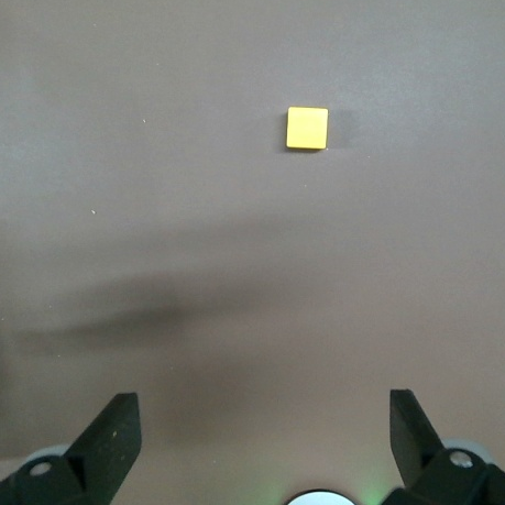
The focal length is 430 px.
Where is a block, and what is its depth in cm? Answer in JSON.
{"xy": [306, 120], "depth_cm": 54.2}
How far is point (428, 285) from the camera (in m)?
0.63
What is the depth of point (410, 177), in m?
0.60
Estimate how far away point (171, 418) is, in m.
0.69
